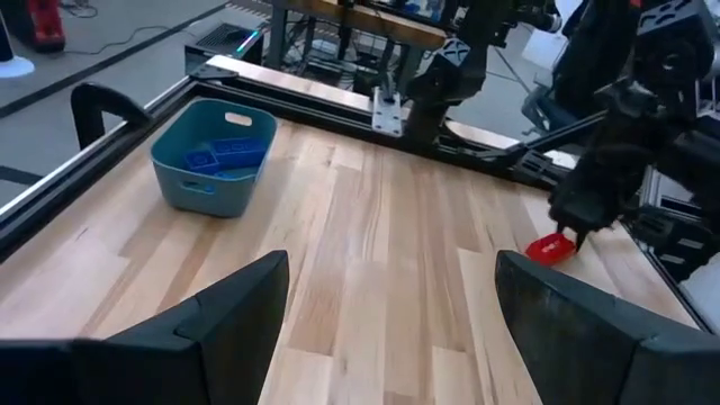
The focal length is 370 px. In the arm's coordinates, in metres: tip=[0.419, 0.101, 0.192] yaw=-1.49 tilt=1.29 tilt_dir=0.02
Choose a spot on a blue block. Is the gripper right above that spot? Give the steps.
Blue block: pixel (239, 152)
Going straight down, the gripper lands: below the picture
Offset right in the picture ≈ -0.127 m
Offset up in the picture ≈ 0.309 m
Picture right, in the arm's axes = (cos(yaw), sin(yaw)) = (cos(-1.49), sin(-1.49)) = (0.081, -0.997)
Picture up, in the arm's axes = (-sin(yaw), cos(yaw)) = (0.997, 0.081)
Move = offset right × picture right + offset up × picture up = -0.127 × (0.081, -0.997) + 0.309 × (0.997, 0.081) = (0.298, 0.152) m
New position = tip + move = (0.419, 0.101) + (0.298, 0.152) = (0.717, 0.253) m
Length of the move = √(0.298² + 0.152²) = 0.335 m
Lined up (within 0.02 m)? 0.335 ≥ 0.02, so no
